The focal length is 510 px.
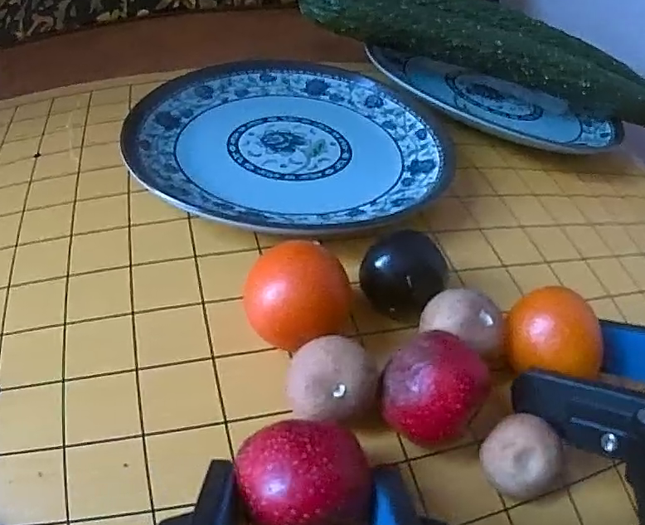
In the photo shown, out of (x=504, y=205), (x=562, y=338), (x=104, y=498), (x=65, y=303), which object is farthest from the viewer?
(x=504, y=205)

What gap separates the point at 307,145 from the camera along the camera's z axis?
0.234m

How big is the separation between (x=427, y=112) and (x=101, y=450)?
8.43 inches

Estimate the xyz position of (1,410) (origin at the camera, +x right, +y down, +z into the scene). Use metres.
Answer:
(-0.097, 0.041, 0.126)

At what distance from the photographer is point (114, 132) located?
0.779ft

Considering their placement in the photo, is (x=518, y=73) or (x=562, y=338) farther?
(x=518, y=73)

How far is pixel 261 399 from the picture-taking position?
14.2 centimetres

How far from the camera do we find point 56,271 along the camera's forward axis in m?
0.168

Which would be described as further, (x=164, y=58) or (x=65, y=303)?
(x=164, y=58)

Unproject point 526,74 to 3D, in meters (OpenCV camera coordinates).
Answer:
(0.125, -0.120, 0.282)

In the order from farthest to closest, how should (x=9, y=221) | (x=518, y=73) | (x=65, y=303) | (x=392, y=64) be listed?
(x=392, y=64)
(x=518, y=73)
(x=9, y=221)
(x=65, y=303)

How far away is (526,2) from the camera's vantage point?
1.753 feet

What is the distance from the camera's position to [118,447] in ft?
0.409

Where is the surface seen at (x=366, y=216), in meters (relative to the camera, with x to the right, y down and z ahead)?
(0.016, -0.017, 0.191)

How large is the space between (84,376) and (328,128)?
165 millimetres

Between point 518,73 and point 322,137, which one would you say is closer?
point 322,137

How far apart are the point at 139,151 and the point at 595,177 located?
248 millimetres

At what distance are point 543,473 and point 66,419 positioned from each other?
0.135 metres

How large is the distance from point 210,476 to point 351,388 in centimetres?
4.2

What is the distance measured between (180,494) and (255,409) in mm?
33

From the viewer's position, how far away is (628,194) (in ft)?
0.873

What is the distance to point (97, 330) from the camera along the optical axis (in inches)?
5.98

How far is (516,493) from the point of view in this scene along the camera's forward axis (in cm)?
12.1
